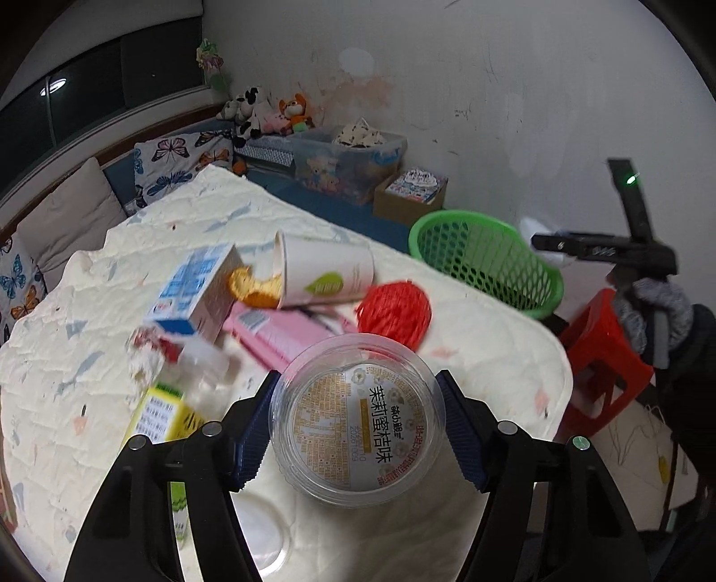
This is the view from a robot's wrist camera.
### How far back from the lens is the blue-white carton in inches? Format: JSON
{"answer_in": 8.2}

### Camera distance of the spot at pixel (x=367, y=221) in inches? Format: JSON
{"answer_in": 37.2}

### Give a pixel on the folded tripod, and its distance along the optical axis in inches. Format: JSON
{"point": null, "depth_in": null}

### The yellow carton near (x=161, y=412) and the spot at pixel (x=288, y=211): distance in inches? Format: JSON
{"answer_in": 13.1}

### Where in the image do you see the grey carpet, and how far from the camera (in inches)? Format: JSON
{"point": null, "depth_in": null}

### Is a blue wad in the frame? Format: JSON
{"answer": false}

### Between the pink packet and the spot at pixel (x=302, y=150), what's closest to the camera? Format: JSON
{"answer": "pink packet"}

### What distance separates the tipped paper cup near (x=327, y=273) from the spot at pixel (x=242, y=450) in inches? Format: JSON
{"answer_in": 6.7}

